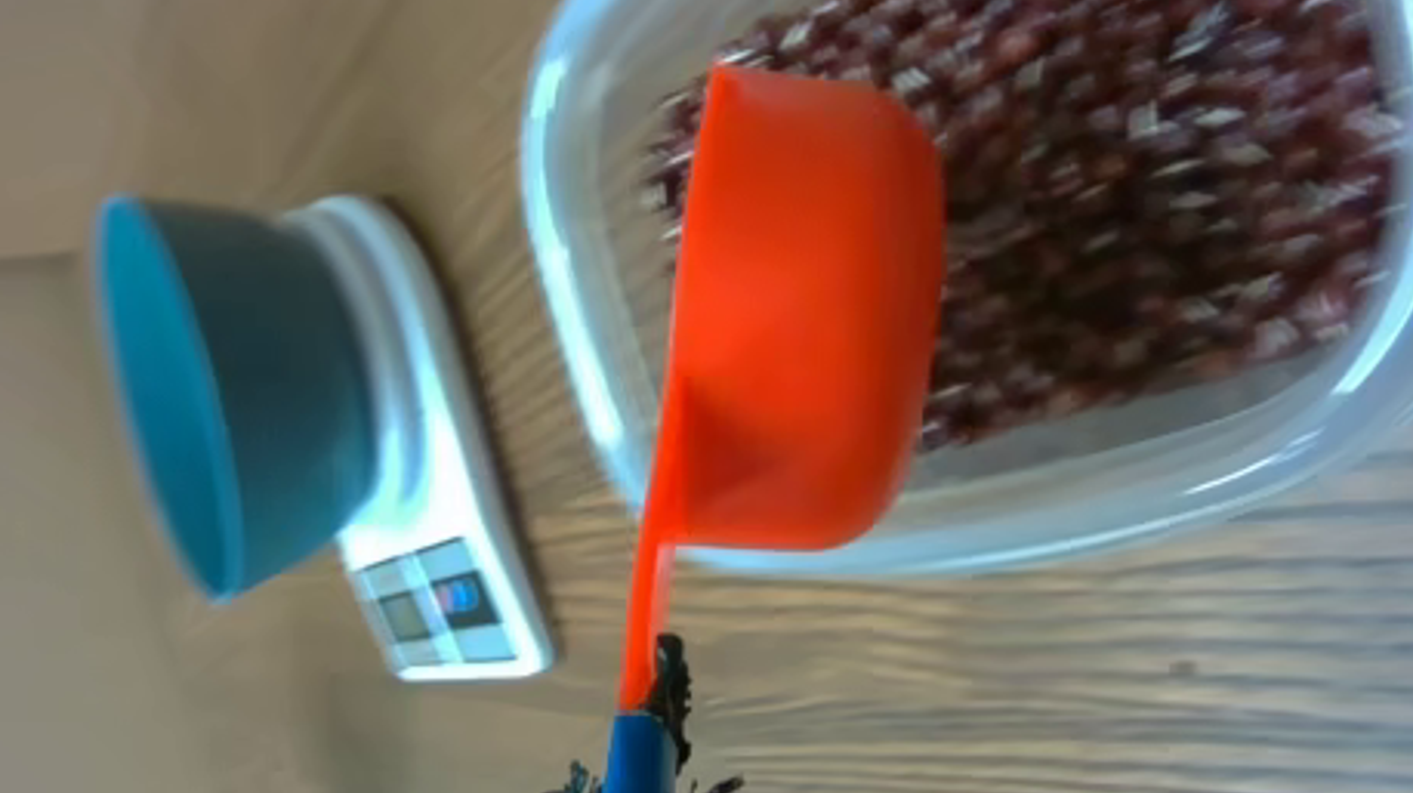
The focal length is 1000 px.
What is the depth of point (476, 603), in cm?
41.7
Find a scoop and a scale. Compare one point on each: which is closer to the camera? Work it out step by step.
Scoop: at (809, 260), depth: about 11.2 cm
Scale: at (433, 560), depth: about 43.5 cm
Depths: 11.2 < 43.5
Answer: scoop
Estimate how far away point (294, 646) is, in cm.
72.6
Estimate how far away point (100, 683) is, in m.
1.062
